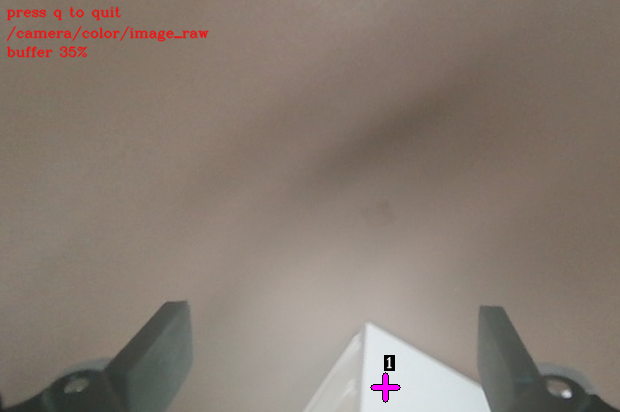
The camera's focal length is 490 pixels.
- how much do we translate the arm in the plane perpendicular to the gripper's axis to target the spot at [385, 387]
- 2.7 centimetres right and 19.5 centimetres down
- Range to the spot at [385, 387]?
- approx. 43.4 centimetres
